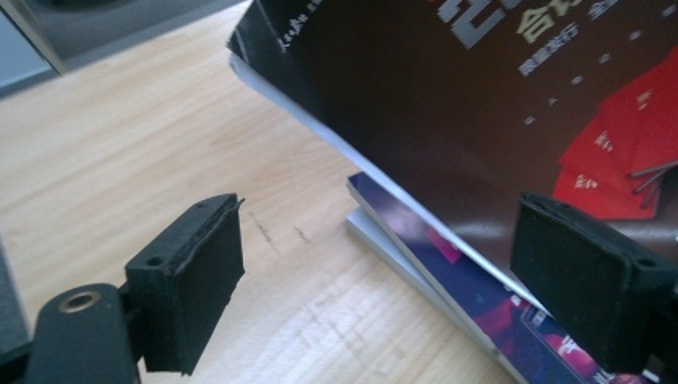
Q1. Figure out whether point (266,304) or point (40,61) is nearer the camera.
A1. Point (266,304)

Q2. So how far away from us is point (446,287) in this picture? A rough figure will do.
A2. ~19 cm

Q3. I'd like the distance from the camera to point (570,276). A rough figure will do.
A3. ~7 cm

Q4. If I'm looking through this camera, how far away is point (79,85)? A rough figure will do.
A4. ~34 cm

